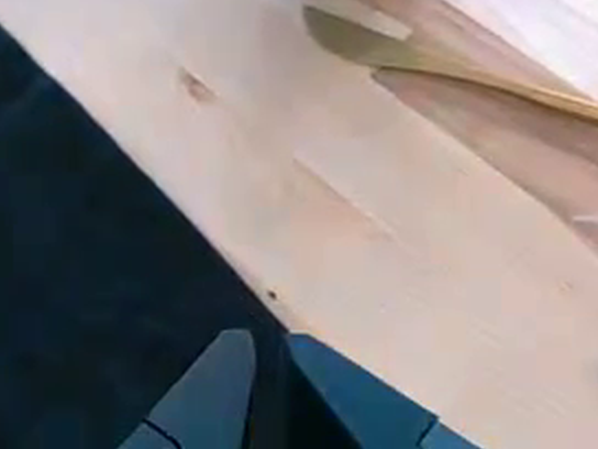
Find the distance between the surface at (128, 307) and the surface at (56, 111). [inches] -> 3.8 inches
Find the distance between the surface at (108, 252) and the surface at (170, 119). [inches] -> 2.5 inches
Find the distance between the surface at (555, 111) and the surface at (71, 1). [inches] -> 8.5 inches
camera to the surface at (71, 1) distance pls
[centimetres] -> Approximately 32.7 centimetres.
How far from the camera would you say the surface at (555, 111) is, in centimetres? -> Maybe 29.0 centimetres.
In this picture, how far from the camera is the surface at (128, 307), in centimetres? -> It's 27.5 centimetres away.
